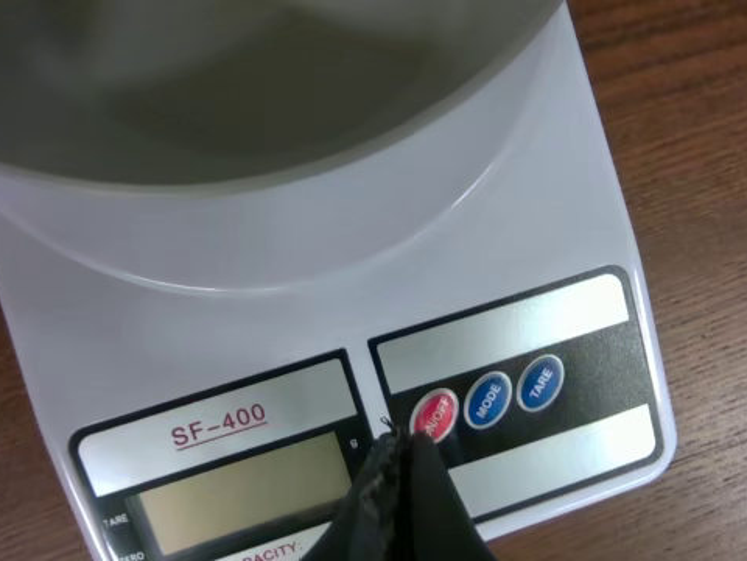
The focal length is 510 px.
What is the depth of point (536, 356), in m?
0.13
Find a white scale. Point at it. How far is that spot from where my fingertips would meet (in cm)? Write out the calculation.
Where the fingertips would meet: pixel (409, 460), depth ≈ 9.5 cm
White scale: pixel (436, 306), depth ≈ 12.6 cm
Ahead = object depth - fingertip depth = 12.6 - 9.5 = 3.1 cm
Right of the fingertips ≈ 0.6 cm
Down from the fingertips ≈ -2.8 cm
Distance = √(ahead² + right² + down²) = √(3.1² + 0.6² + (-2.8)²) = 4.2 cm
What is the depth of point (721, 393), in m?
0.15
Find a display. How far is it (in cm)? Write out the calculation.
Pixel: (287, 482)
Opposite edges: (148, 528), (346, 466)
Size in pixels = √((346 - 148)² + (528 - 466)²) = 207 px
Physical size ≈ 5.1 cm
Distance from the camera = focal length · physical size / size in pixels = 510 · 5.1 / 207 = 12.6 cm
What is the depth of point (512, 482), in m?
0.13
